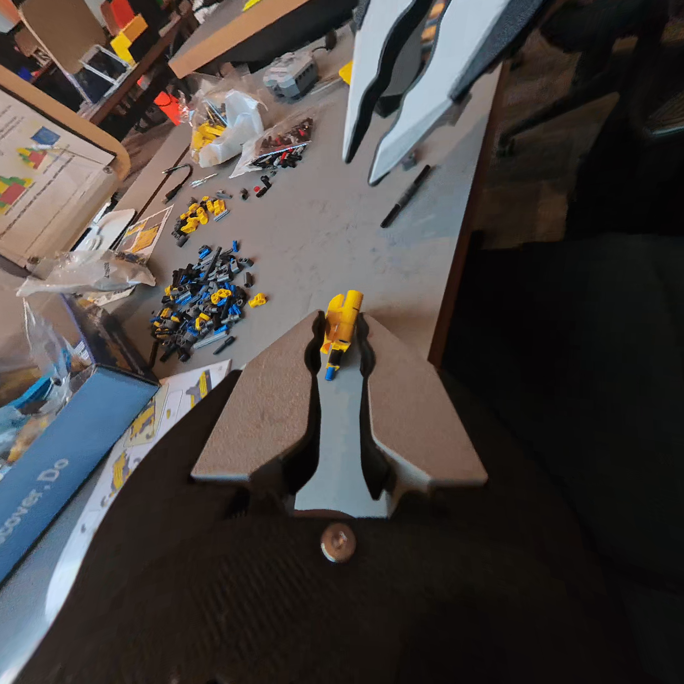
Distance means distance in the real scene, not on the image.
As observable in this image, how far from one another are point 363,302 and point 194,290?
21.4 cm

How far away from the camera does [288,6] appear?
516 millimetres

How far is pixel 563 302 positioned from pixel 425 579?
0.269 m

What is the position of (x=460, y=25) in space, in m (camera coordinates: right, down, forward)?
(0.058, -0.153, 0.139)

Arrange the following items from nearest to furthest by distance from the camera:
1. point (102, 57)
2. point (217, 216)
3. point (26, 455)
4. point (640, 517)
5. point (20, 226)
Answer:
point (640, 517) → point (26, 455) → point (217, 216) → point (20, 226) → point (102, 57)

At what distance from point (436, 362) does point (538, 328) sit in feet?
0.409

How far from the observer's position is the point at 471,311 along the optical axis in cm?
28.4

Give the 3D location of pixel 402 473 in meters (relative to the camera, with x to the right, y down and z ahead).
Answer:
(0.014, 0.030, 0.066)

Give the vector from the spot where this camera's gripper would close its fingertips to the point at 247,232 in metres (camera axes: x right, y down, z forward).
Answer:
(-0.112, -0.114, 0.188)

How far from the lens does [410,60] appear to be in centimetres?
18.8

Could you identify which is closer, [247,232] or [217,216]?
[247,232]

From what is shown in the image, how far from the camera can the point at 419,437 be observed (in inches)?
2.86

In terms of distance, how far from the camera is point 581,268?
243 mm

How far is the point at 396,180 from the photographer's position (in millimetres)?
264

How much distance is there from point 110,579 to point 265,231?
0.324m

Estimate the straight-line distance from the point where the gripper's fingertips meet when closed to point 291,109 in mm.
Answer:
465

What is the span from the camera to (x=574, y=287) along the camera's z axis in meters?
0.240

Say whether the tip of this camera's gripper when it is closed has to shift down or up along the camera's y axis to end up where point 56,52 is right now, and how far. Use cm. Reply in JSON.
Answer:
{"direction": "up", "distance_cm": 132.9}

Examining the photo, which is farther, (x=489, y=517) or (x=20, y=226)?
(x=20, y=226)

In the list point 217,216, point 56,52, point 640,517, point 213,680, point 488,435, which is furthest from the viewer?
point 56,52

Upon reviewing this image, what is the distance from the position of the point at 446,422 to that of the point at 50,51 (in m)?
2.273

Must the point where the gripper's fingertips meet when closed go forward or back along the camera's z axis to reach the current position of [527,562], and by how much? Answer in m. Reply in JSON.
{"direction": "back", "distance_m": 0.103}

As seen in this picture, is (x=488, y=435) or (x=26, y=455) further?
(x=26, y=455)

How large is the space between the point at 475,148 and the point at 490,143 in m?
0.025

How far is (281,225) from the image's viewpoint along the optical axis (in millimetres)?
315

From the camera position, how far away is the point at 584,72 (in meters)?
0.842

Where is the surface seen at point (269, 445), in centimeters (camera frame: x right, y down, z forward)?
(-1.8, 2.5, 7.1)
